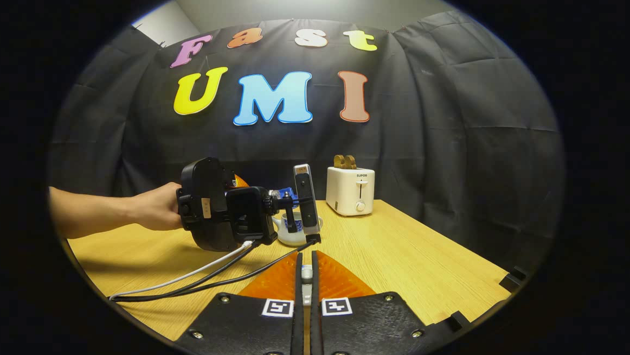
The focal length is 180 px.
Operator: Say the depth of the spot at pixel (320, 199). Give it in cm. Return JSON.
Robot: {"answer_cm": 77.0}
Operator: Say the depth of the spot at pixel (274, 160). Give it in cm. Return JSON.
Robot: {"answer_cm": 72.9}
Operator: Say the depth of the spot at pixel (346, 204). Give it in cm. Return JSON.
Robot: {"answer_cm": 52.5}
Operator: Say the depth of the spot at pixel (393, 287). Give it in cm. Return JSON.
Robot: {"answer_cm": 17.9}
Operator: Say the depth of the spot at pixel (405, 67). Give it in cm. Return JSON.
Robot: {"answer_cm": 66.6}
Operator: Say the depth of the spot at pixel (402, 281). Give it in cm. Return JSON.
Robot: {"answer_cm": 19.0}
